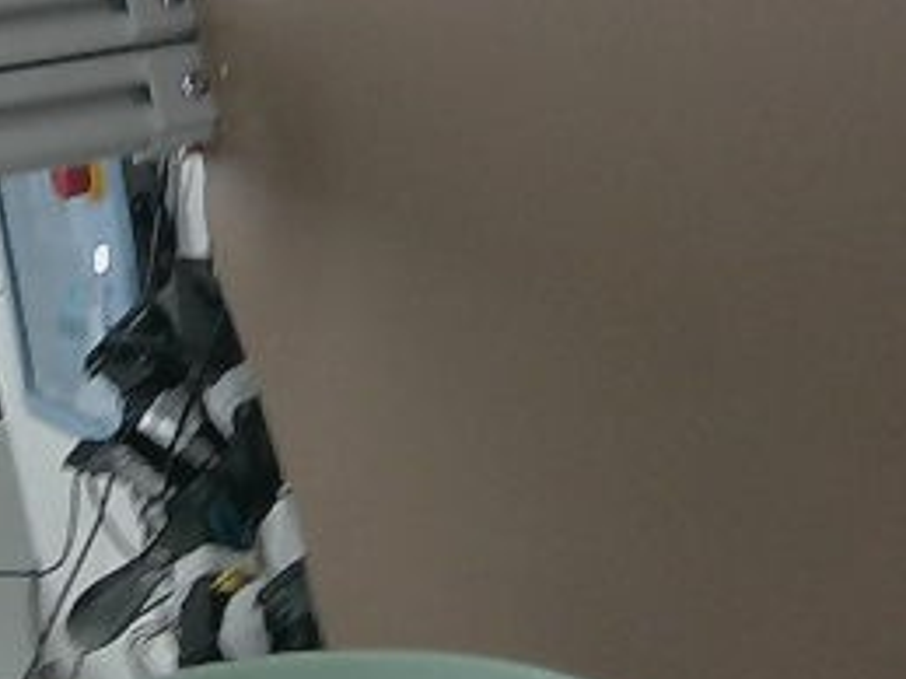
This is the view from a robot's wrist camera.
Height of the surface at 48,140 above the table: 65 mm
